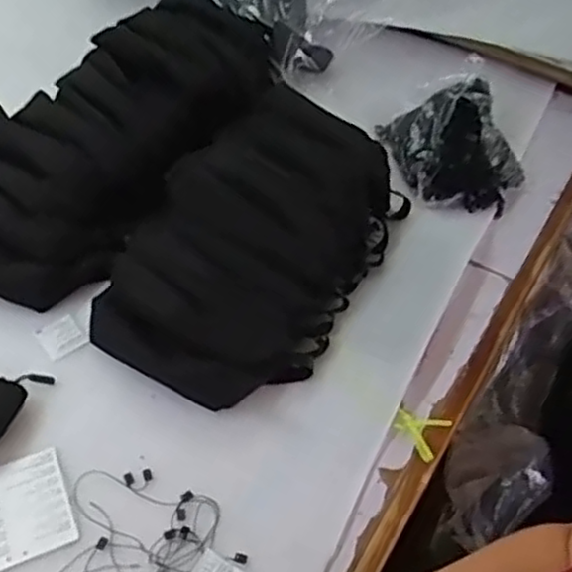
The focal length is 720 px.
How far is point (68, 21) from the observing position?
977 millimetres

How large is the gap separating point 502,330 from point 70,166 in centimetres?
47.1

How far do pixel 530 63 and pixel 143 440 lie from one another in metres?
0.689

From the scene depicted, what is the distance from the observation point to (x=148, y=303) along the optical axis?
66.1 centimetres

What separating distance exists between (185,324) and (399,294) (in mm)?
233

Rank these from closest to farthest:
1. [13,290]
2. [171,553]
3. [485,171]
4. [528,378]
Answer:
[171,553], [13,290], [485,171], [528,378]

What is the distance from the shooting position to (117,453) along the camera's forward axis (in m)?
0.627

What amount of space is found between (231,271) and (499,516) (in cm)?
37.7

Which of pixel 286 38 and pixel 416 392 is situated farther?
pixel 286 38

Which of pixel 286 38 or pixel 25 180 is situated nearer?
pixel 25 180

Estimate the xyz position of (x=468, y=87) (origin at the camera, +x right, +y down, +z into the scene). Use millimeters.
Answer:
(216, -235, 869)

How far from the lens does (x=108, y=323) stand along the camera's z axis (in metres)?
0.682

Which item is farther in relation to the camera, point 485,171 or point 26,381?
point 485,171

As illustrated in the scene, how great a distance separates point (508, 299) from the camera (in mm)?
773

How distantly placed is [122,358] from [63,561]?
0.185 m

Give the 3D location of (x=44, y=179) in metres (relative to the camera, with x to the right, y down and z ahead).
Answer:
(-0.243, -0.107, 0.724)

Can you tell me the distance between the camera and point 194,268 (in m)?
0.663

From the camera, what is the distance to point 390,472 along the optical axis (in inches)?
25.07

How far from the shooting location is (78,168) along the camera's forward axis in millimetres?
729

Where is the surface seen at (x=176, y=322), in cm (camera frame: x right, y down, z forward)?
(-9.8, 3.3, 64.7)

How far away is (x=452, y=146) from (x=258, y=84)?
0.232 meters

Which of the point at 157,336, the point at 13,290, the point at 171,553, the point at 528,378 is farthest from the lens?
the point at 528,378

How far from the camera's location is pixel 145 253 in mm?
692
